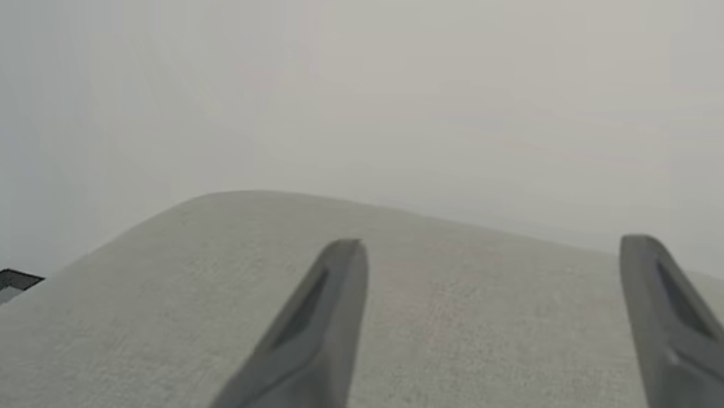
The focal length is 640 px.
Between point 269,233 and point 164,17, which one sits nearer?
point 269,233

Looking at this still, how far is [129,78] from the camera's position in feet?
2.286

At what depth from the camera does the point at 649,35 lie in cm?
52.8

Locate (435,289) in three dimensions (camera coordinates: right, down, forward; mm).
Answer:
(43, 49, 374)

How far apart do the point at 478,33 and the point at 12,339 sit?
1.375 ft

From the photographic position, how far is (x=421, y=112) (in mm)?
628

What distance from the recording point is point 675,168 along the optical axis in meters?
0.572

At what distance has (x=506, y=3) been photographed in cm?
55.8

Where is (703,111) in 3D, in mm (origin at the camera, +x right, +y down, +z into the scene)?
(317, -85, 539)

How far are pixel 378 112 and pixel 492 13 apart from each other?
0.498 feet

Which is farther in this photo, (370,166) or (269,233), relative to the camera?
(370,166)

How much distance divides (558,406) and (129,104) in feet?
1.860

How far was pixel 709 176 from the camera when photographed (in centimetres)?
56.3

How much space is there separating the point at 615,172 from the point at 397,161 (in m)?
0.221

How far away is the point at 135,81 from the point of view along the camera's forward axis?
0.696 metres

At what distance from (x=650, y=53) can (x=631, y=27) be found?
0.100 ft

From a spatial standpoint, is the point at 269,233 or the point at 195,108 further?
the point at 195,108

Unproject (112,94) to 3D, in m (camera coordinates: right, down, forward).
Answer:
(-0.252, -0.115, 0.710)

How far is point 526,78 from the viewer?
1.906 ft

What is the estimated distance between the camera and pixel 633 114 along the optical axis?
0.562m

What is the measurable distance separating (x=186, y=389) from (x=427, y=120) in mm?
379
